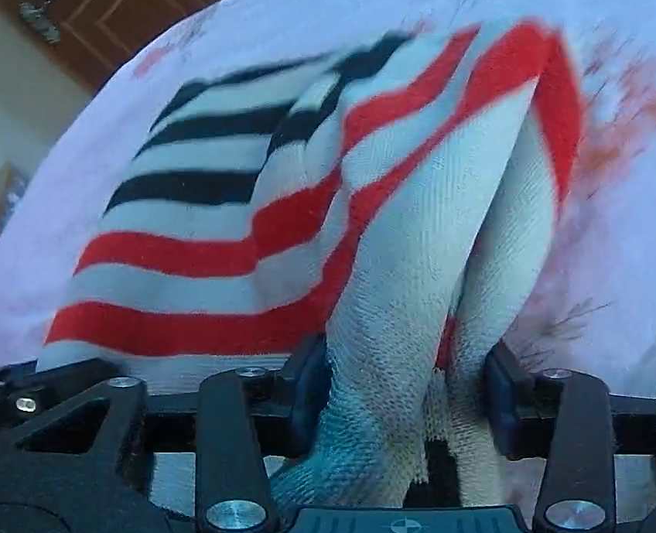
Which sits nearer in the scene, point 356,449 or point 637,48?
point 356,449

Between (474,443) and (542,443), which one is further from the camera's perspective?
(474,443)

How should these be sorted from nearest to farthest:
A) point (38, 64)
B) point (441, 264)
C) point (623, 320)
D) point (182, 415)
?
point (182, 415) < point (441, 264) < point (623, 320) < point (38, 64)

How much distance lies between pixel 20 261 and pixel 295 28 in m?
0.310

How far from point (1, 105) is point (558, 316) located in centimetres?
202.6

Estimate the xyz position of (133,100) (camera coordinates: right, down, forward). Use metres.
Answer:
(-0.191, -0.154, 0.519)

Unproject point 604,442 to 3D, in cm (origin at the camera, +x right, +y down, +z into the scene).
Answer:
(3.8, 2.6, 7.1)

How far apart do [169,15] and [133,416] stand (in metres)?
2.203

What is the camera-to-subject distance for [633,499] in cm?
9.7

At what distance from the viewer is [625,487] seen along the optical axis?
10.0cm

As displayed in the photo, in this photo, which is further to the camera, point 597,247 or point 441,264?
point 597,247

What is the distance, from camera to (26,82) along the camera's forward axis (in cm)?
174.3

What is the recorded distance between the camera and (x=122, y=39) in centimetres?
187.2

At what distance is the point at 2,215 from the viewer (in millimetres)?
1462

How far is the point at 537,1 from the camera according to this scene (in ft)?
0.726

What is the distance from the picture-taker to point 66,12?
5.616ft

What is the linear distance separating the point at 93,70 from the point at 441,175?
6.612ft

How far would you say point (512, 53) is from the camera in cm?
13.2

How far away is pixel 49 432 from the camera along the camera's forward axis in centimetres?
8.1

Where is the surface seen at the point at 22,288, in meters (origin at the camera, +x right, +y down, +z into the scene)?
(-0.249, 0.023, 0.421)

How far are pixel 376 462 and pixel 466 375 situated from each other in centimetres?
2.6

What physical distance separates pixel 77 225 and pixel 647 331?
0.404 metres

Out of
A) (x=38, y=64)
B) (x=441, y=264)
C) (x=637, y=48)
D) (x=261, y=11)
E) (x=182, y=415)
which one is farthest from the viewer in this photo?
(x=38, y=64)
